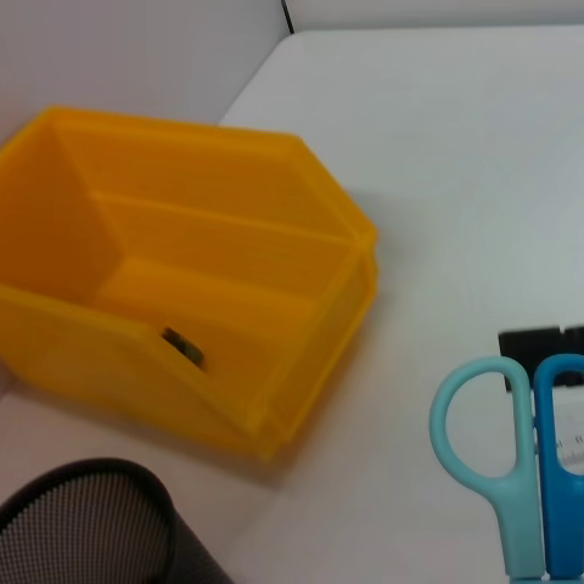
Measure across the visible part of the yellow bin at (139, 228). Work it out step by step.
Actual size: about 16.4 cm
Opposite edges: (159, 426), (195, 125)
Size in the image = sqrt((195 - 159)^2 + (426 - 125)^2) = 303 px
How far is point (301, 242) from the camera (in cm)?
42.6
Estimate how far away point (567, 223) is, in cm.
47.1
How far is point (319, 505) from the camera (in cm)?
37.1
